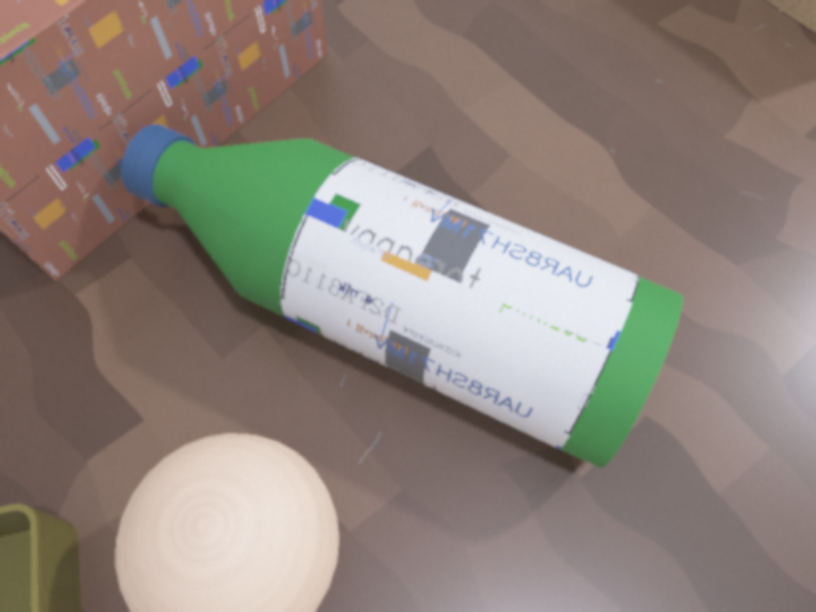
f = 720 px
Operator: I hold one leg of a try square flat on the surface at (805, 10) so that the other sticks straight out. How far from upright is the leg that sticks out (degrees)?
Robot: Approx. 90°
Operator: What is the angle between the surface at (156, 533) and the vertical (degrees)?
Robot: Approx. 67°
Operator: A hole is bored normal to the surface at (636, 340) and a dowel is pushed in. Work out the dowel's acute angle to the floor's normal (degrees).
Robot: Approx. 5°
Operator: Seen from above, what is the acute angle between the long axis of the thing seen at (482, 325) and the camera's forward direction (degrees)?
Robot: Approx. 63°
